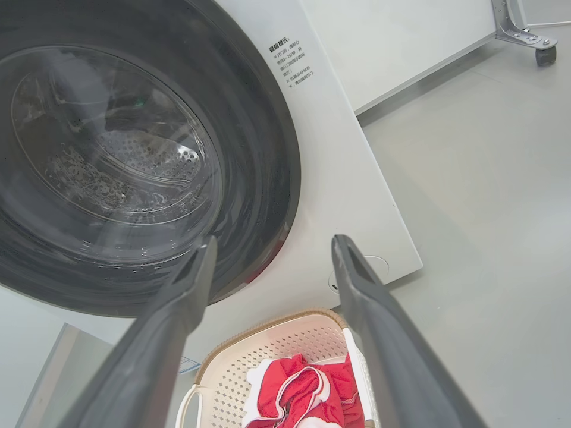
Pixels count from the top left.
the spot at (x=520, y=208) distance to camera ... 55 centimeters.
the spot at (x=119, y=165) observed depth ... 43 centimeters.
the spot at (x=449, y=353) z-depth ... 45 centimeters.
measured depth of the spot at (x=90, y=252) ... 45 centimeters.
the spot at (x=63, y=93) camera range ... 34 centimeters.
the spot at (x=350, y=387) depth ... 42 centimeters.
